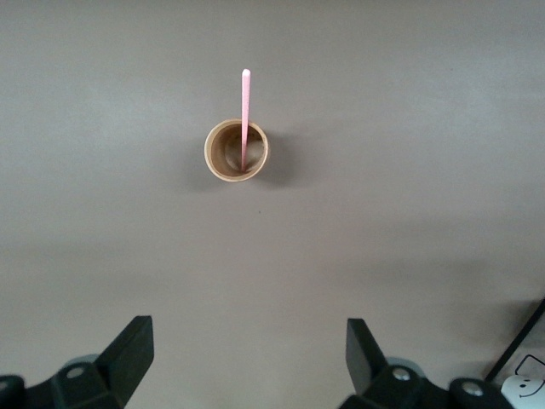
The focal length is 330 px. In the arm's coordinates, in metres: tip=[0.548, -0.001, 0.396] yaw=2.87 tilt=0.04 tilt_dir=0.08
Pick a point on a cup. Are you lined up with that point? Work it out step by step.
Cup: pixel (218, 164)
Where the gripper would land: (275, 210)
Error right in the picture ≈ -0.076 m
Error up in the picture ≈ 0.079 m
Picture right, in the arm's axes = (cos(yaw), sin(yaw)) = (cos(2.87), sin(2.87)) = (-0.963, 0.268)
Picture up, in the arm's axes = (-sin(yaw), cos(yaw)) = (-0.268, -0.963)
Move = error right · picture right + error up · picture up = -0.076 · (-0.963, 0.268) + 0.079 · (-0.268, -0.963) = (0.052, -0.096) m
New position = tip + move = (0.548, -0.001) + (0.052, -0.096) = (0.600, -0.097) m
Distance to move = √(0.052² + (-0.096)²) = 0.109 m
Lined up (within 0.02 m)? 0.109 ≥ 0.02, so no
